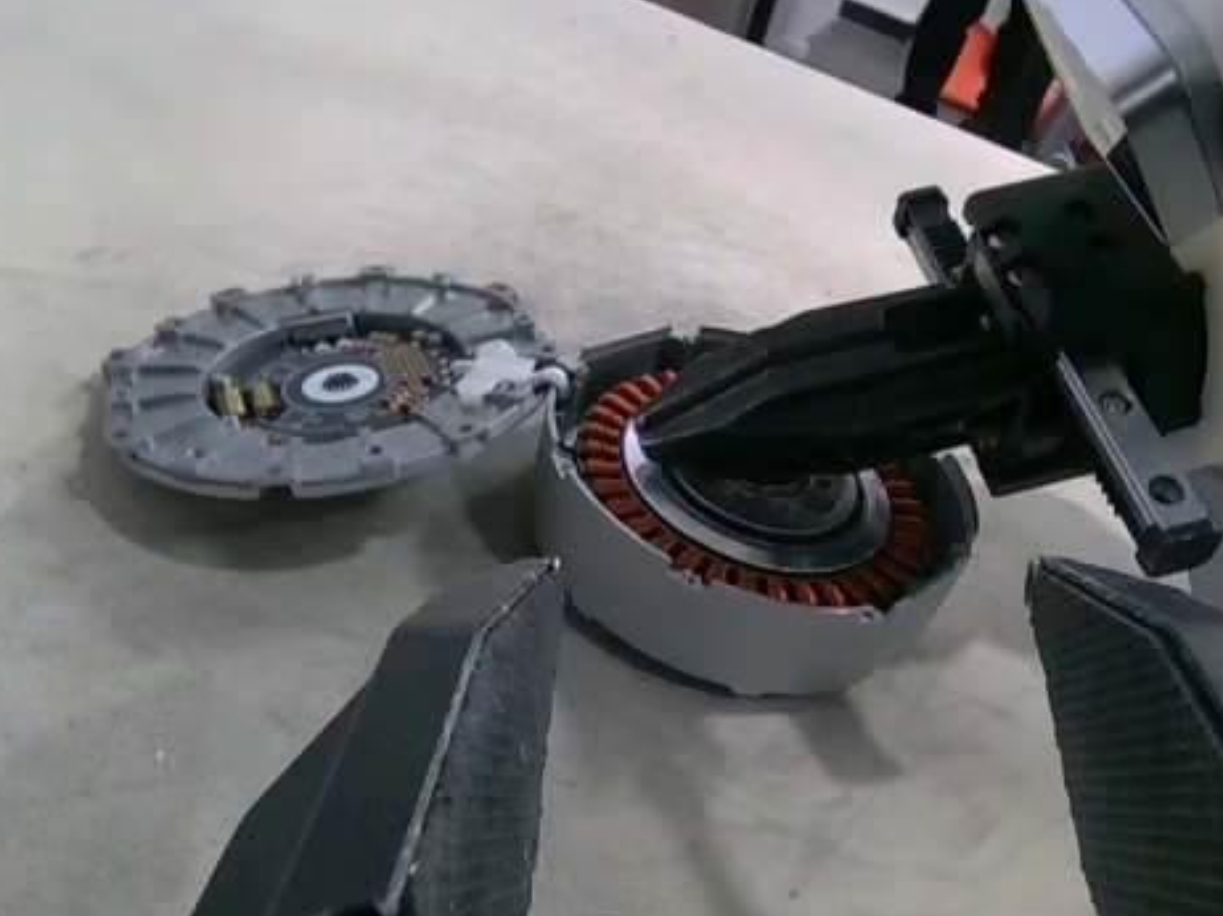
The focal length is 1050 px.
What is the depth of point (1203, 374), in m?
0.190
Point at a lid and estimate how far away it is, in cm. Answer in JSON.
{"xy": [313, 387], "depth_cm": 21.4}
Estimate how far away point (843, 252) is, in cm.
36.8
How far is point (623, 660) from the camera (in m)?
0.193
